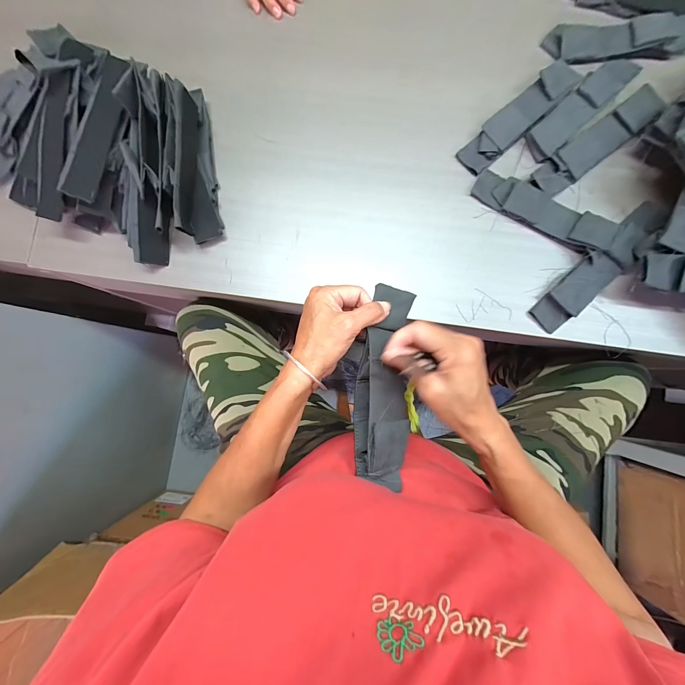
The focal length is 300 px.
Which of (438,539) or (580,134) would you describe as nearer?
(438,539)

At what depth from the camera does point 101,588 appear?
0.753ft

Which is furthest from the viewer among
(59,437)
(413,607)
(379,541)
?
(59,437)

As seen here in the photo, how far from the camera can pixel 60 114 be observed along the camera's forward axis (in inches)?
15.29

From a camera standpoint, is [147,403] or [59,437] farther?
[147,403]

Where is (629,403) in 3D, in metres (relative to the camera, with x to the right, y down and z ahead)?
(0.410, 0.088, 0.436)

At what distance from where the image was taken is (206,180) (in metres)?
0.44

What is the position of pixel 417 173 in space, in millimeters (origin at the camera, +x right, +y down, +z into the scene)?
(113, -255, 460)

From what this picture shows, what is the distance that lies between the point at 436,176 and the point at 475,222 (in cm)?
9.0

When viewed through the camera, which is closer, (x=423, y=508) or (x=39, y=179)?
(x=423, y=508)

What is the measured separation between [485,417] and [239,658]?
22.9cm

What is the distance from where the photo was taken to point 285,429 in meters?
0.30

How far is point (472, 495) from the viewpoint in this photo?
1.053ft

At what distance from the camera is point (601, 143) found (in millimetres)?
425

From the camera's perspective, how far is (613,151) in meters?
0.43

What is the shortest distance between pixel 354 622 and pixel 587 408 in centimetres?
44.9

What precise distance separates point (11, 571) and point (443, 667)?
965 millimetres

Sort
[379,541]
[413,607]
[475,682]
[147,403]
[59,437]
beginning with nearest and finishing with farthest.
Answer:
[475,682]
[413,607]
[379,541]
[59,437]
[147,403]

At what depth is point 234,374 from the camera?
1.532 ft

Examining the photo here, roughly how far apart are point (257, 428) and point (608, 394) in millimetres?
488

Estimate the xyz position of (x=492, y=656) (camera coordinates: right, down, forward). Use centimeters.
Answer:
(7.8, 16.2, 15.8)

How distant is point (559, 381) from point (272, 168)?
0.57 m

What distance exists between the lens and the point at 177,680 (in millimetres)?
137
